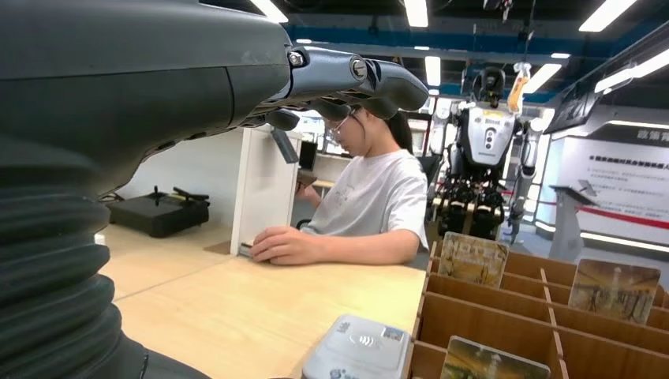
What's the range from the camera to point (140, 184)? ~829 mm.
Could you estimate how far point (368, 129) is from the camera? ~975 mm.
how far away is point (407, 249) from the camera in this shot ~714 mm.
